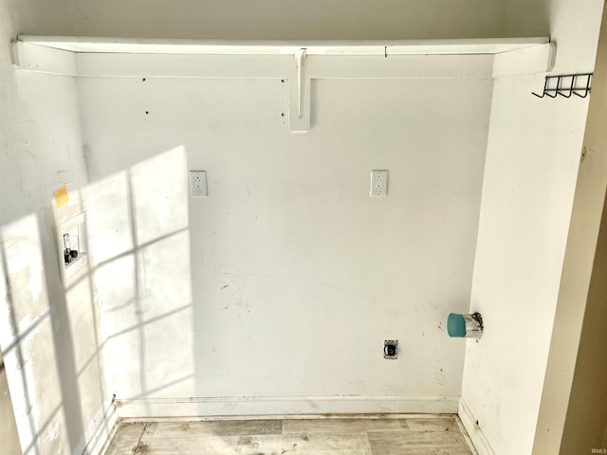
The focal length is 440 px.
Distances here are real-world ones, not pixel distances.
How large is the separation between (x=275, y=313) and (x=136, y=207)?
82cm

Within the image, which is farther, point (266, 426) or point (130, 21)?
point (266, 426)

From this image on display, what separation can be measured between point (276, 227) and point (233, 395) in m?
0.91

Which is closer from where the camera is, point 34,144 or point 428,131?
point 34,144

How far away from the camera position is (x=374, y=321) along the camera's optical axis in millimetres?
2160

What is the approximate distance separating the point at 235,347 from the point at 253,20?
149cm

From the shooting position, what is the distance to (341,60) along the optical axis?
183cm

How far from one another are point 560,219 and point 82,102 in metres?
1.88

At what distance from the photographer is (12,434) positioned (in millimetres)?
1293

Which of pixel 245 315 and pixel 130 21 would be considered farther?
pixel 245 315

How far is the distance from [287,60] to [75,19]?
0.86 meters

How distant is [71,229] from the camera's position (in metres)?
1.83

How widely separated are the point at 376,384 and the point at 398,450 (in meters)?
0.31

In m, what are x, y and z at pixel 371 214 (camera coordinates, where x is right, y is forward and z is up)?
(0.31, 2.02, 0.06)

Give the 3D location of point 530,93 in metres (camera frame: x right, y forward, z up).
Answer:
(0.81, 1.58, 0.48)

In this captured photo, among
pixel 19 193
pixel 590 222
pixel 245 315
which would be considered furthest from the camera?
pixel 245 315

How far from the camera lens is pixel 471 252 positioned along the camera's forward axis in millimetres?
2072

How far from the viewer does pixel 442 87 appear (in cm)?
189

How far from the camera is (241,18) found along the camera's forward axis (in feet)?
5.89

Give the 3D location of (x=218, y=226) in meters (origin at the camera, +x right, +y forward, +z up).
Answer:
(-0.39, 2.03, 0.01)

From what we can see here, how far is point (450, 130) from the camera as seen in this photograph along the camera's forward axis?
193 centimetres

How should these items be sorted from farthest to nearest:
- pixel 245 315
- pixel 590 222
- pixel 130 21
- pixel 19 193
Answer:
pixel 245 315, pixel 130 21, pixel 19 193, pixel 590 222

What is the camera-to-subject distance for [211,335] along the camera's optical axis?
7.10 feet
